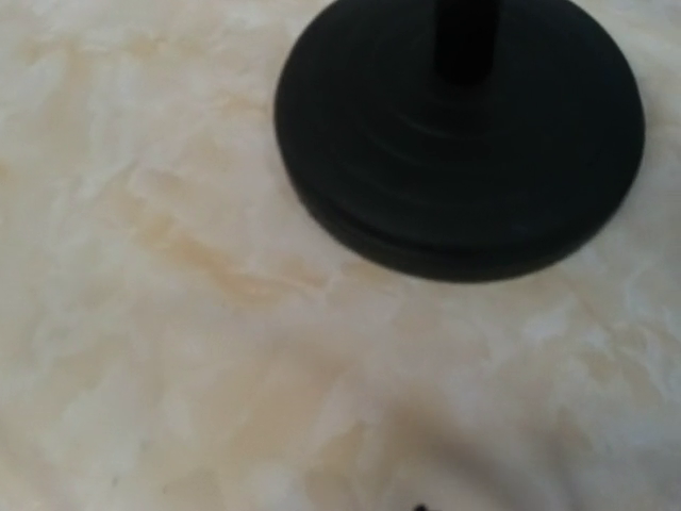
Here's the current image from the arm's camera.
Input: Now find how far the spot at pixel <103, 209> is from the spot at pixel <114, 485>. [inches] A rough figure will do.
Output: It's about 3 inches.
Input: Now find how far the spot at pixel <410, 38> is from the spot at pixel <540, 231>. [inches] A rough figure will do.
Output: It's about 3 inches.
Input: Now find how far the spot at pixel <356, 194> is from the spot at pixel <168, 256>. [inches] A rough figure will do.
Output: It's about 2 inches.
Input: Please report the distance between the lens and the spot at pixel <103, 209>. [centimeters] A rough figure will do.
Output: 17 centimeters.
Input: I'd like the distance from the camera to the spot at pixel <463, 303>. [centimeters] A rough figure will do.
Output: Roughly 14 centimeters from the viewpoint.
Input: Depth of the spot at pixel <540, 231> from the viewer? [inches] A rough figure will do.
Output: 5 inches.
